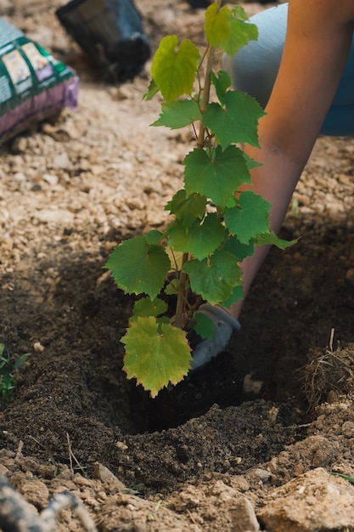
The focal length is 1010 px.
The width across the green grape leaf seen at (x=155, y=354) works out to 10 cm.
From the viewpoint of this photo, the grey gardening glove seen at (x=218, y=338) is 157 cm away.
